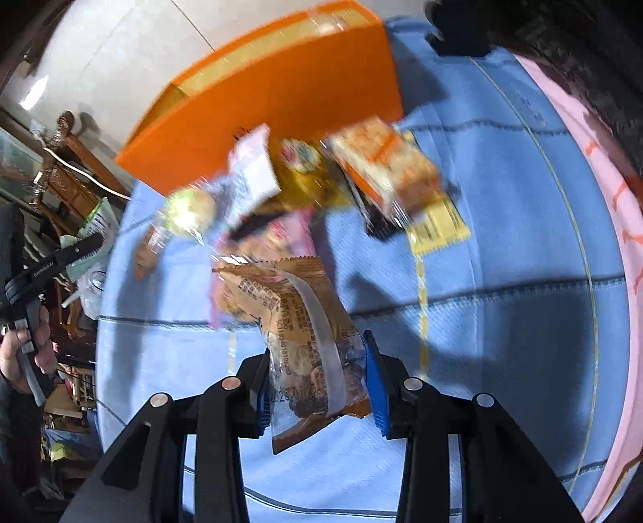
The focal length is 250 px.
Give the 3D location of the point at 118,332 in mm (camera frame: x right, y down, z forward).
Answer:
(-318, 92, 276)

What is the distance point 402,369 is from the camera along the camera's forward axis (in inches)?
3.32

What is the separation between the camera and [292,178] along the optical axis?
0.595ft

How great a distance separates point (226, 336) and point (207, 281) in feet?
0.207

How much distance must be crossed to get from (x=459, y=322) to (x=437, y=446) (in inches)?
4.44

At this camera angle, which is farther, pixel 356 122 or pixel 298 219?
pixel 356 122

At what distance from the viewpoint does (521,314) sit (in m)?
0.127

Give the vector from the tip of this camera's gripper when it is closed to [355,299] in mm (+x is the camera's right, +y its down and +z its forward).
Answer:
(21, -18, 44)

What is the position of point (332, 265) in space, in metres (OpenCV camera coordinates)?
(0.007, -0.006, 0.188)

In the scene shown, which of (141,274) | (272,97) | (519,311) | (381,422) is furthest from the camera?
(141,274)

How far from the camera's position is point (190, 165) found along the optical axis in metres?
0.247

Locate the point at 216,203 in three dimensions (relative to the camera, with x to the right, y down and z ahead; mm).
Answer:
(-118, -77, 247)

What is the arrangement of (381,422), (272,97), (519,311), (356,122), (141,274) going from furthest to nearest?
(141,274), (356,122), (272,97), (519,311), (381,422)

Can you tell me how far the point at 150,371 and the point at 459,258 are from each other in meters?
0.339

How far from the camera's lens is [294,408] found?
0.085 meters

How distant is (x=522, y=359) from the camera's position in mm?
118

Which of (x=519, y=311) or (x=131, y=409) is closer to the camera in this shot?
(x=519, y=311)

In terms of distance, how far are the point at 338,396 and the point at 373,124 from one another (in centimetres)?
18.4

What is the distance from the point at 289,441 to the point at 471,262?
15.5 centimetres

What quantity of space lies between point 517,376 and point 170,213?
1.137 feet

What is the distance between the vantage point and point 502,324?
13.1cm

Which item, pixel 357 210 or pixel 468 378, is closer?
pixel 468 378

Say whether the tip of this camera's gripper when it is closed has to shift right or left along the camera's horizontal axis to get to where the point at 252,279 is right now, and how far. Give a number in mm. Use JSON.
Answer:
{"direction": "left", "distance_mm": 36}

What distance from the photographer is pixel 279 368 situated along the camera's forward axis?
0.091 m

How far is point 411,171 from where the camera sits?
13.9 cm

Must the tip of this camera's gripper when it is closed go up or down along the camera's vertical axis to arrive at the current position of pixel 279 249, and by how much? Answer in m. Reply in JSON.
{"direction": "up", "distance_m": 0.054}

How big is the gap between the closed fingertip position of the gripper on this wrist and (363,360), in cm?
3.3
